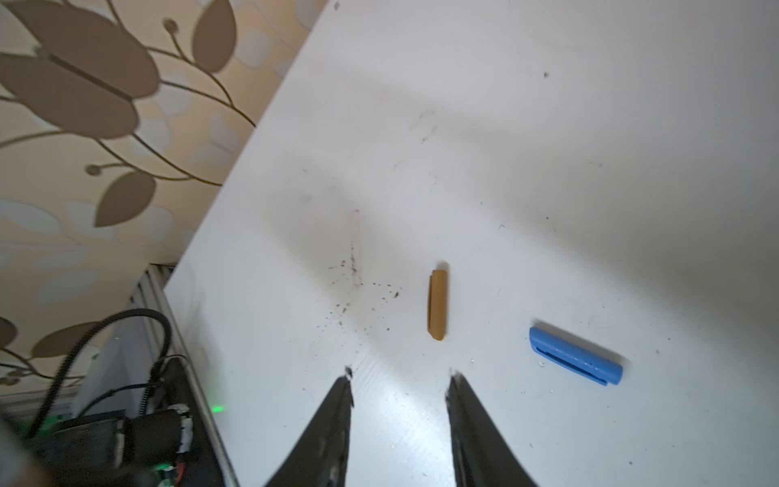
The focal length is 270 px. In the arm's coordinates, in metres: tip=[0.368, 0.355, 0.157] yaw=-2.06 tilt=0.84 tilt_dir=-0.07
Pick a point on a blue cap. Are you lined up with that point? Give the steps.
Blue cap: pixel (575, 356)
Where the gripper would land, going straight down: (474, 348)
Offset right in the picture ≈ 0.073 m
Offset up in the picture ≈ -0.002 m
Picture right, in the arm's axes = (cos(yaw), sin(yaw)) = (cos(-2.06), sin(-2.06)) = (-0.470, -0.883)
Picture up, in the arm's axes = (-sin(yaw), cos(yaw)) = (0.883, -0.470)
Move = offset right * picture right + offset up * picture up = 0.073 * (-0.470, -0.883) + (-0.002) * (0.883, -0.470) = (-0.036, -0.064) m
New position = tip + move = (0.368, 0.355) + (-0.036, -0.064) = (0.332, 0.291) m
Length of the move = sqrt((-0.036)^2 + (-0.064)^2) = 0.073 m
Lined up (within 0.02 m)? 0.073 >= 0.02, so no
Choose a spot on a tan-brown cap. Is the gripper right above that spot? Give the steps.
Tan-brown cap: pixel (437, 304)
Where the gripper would land, going straight down: (474, 348)
Offset right in the picture ≈ -0.028 m
Offset up in the picture ≈ 0.034 m
Picture right, in the arm's axes = (cos(yaw), sin(yaw)) = (cos(-2.06), sin(-2.06)) = (-0.470, -0.883)
Picture up, in the arm's axes = (-sin(yaw), cos(yaw)) = (0.883, -0.470)
Move = offset right * picture right + offset up * picture up = -0.028 * (-0.470, -0.883) + 0.034 * (0.883, -0.470) = (0.043, 0.009) m
New position = tip + move = (0.368, 0.355) + (0.043, 0.009) = (0.411, 0.364) m
Length of the move = sqrt(0.043^2 + 0.009^2) = 0.044 m
Lined up (within 0.02 m)? 0.044 >= 0.02, so no
